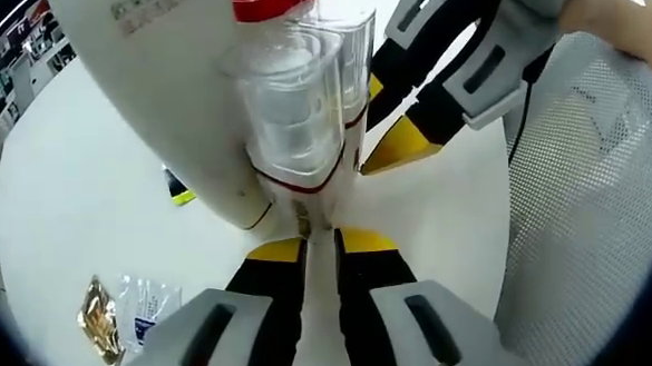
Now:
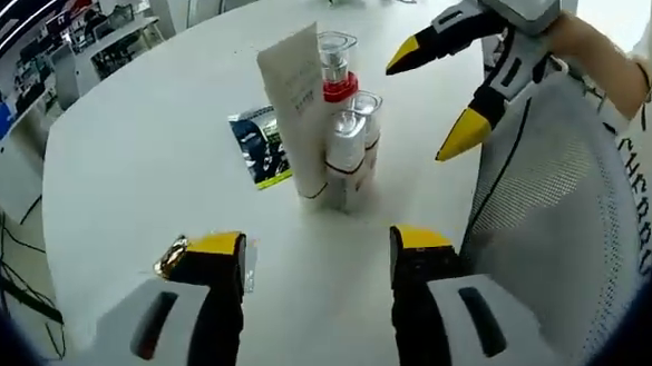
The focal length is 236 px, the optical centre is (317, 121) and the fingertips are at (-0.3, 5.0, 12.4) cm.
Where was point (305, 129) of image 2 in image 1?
[155, 76]
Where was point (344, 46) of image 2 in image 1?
out of view
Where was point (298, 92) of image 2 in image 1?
out of view
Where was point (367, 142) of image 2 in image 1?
[349, 111]
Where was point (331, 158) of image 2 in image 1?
[261, 155]
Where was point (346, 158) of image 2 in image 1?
[297, 155]
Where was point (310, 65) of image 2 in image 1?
out of view
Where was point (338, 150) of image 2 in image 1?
[273, 133]
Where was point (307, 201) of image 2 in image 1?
[245, 233]
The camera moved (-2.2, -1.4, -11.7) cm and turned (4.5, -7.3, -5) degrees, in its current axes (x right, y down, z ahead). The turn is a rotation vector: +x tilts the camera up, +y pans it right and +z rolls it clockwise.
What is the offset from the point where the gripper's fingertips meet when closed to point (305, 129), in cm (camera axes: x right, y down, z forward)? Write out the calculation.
In image 1: (155, 76)
Lens distortion: too large to triangulate
Depth: about 16.9 cm
Right of the camera = (x - centre x) * depth / focal length = (305 - 317) * 16.9 / 236 = -0.9 cm
Down from the camera = (y - centre y) * depth / focal length = (129 - 121) * 16.9 / 236 = 0.6 cm
Offset = (right, down, depth) - fingertips = (-0.9, 0.6, 16.9) - (-0.3, 5.0, 12.4) = (-0.6, -4.4, 4.5) cm
Between the fingers? no
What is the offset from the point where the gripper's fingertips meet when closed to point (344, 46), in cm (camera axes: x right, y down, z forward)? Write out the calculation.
In image 1: out of view, so can't triangulate
Depth: about 18.6 cm
Right of the camera: about 2.3 cm
Down from the camera: about -6.2 cm
Offset = (right, down, depth) - fingertips = (2.3, -6.2, 18.6) - (-0.3, 5.0, 12.4) = (2.6, -11.2, 6.2) cm
Between the fingers? no
